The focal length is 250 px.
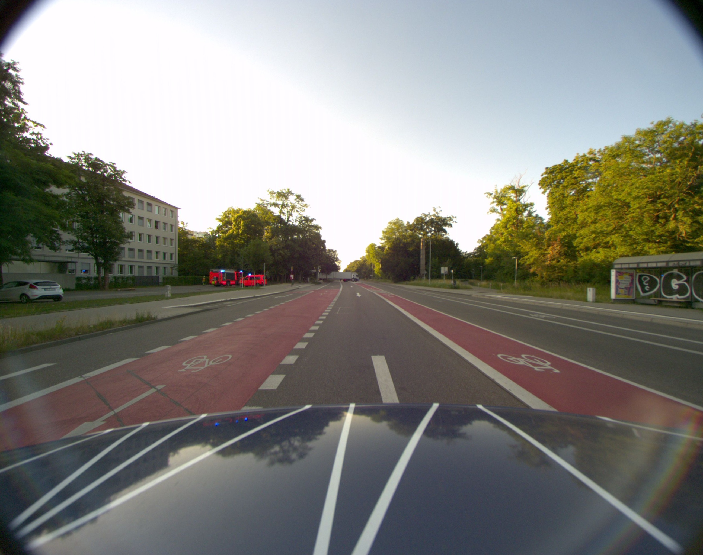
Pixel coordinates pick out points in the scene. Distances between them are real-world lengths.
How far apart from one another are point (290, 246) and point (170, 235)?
27.2 metres

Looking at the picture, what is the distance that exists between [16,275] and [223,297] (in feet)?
80.7

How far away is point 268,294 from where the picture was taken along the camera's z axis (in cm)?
2454

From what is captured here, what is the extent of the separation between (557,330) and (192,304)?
18.5 m

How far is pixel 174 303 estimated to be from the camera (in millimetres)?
15798

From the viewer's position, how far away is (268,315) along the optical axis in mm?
11356

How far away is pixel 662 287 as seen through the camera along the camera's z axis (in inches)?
570

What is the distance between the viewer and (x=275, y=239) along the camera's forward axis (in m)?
50.5

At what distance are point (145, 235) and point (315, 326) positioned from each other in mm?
57793

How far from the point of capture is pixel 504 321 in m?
9.61

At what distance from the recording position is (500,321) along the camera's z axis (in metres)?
9.68

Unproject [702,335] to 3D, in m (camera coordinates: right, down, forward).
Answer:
(11.15, 1.76, 7.87)

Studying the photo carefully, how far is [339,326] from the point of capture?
8.53 metres

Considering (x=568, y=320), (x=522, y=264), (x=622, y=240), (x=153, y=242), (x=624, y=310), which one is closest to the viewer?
(x=568, y=320)

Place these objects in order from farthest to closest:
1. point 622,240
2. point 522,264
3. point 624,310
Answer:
point 522,264 → point 622,240 → point 624,310

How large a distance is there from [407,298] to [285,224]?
43.6m

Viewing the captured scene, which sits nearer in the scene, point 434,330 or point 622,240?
point 434,330

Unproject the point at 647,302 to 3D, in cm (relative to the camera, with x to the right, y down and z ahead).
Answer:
(1798, 137, 1508)

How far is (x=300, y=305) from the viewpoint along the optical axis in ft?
48.4

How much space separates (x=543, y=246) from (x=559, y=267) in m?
3.55

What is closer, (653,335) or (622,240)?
(653,335)

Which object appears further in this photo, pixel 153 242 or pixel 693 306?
pixel 153 242

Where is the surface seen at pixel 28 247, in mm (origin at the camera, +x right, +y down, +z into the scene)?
(-19136, -1969, 14577)
